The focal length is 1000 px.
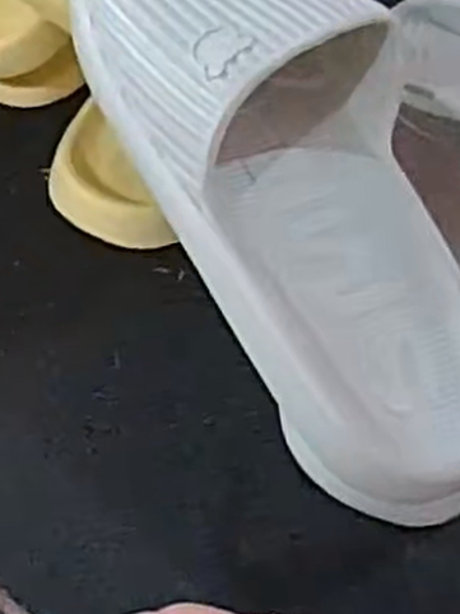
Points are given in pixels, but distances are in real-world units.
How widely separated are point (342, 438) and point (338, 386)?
19 mm

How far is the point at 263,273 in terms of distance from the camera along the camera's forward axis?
0.389m

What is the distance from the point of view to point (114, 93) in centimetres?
40.1

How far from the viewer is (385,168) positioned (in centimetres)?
41.2

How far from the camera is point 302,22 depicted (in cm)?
38.0

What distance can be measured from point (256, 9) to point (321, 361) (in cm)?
13.8

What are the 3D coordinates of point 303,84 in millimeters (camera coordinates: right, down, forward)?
(33, -98, 439)

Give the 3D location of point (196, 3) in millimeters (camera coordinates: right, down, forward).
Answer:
(-13, -122, 391)

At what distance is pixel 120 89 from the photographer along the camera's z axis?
399 mm

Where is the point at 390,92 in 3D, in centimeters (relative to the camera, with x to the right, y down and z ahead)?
(6.6, -8.9, 41.7)

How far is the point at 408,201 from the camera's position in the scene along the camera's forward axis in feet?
1.351

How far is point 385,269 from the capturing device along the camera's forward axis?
400 mm

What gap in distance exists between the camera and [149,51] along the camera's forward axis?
0.388 meters

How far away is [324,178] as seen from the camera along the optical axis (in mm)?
405
